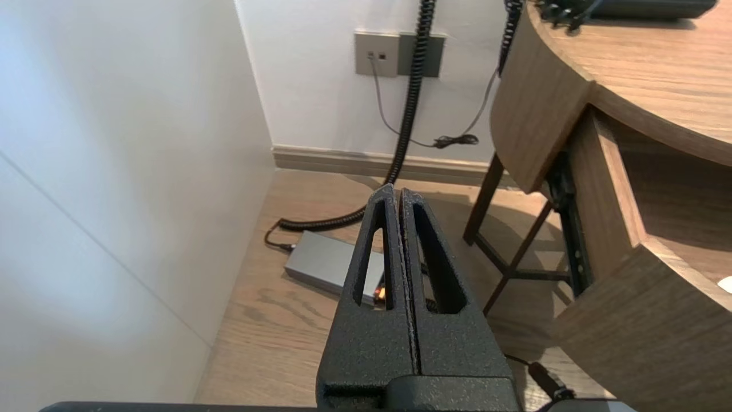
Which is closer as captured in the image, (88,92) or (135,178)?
(88,92)

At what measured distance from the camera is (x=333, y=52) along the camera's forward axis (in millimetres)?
738

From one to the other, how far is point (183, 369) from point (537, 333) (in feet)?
2.208

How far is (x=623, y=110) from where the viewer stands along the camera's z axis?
30.8 centimetres

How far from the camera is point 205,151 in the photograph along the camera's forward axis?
2.082 feet

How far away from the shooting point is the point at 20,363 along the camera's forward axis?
0.340 metres

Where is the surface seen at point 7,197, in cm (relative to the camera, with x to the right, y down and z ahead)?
(-30.8, -1.3, 31.5)

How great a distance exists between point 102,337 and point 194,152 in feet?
0.970

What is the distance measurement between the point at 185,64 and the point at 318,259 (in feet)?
1.419

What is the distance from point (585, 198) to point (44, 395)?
0.559m

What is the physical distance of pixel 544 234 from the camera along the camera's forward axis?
2.930 feet

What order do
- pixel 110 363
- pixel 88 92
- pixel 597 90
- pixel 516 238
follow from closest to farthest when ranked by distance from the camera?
pixel 597 90
pixel 88 92
pixel 110 363
pixel 516 238

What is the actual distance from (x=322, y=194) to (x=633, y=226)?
2.500 feet

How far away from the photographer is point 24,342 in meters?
0.343

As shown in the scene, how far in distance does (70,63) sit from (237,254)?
0.513 meters

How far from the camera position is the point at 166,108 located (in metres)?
0.515

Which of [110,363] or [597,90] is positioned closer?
[597,90]

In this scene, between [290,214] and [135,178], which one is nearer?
[135,178]

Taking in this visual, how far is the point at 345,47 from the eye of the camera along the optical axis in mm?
728

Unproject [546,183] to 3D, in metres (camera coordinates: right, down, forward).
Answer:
(0.195, -0.030, 0.400)

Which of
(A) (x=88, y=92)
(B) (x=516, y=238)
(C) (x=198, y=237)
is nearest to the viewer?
(A) (x=88, y=92)

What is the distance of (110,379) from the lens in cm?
45.5

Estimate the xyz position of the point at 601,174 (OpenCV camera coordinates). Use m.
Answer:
(0.204, -0.032, 0.320)
